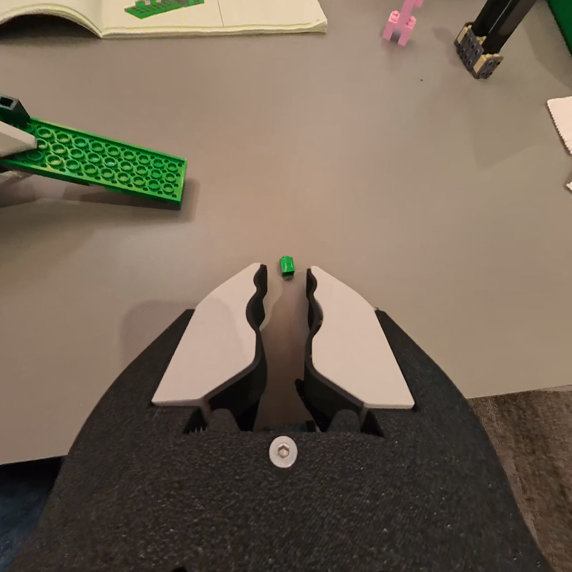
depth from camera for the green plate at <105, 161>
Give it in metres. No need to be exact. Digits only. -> 0.14
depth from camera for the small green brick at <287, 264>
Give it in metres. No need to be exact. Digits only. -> 0.15
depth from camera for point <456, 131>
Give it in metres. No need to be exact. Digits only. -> 0.21
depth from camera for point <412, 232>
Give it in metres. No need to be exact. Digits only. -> 0.17
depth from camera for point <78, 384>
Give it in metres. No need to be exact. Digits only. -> 0.13
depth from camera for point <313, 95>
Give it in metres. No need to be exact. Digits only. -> 0.20
